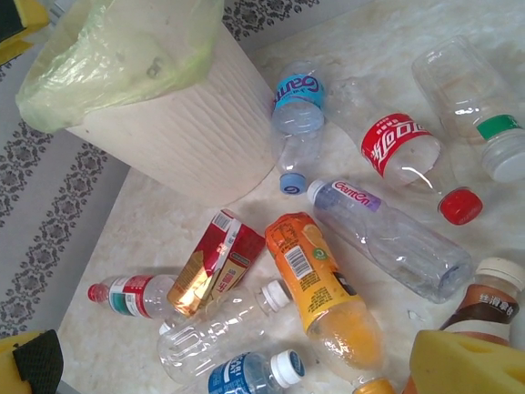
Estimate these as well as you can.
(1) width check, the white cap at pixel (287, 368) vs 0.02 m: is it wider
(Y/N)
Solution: Y.
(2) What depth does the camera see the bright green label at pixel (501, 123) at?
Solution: 0.307 m.
